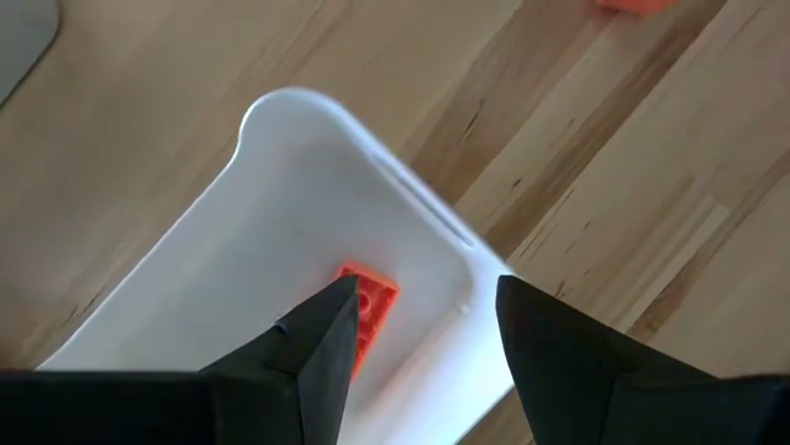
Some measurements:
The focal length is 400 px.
Question: Are you pointing at the orange block at (368, 308) closely enough that the miss is under 3 cm? (Y/N)
Answer: N.

Question: Are you pointing at the white bin at (247, 284) closely enough that the miss is under 5 cm? (Y/N)
Answer: N.

Question: Question for the scene: gripper goes 6 cm ahead in its facing direction — is the white bin at (247, 284) still beyond it? (Y/N)
Answer: Y.

Question: Suppose you drive the end effector forward by 20 cm. Would you still come up short of the orange block at (368, 308)? (Y/N)
Answer: N.

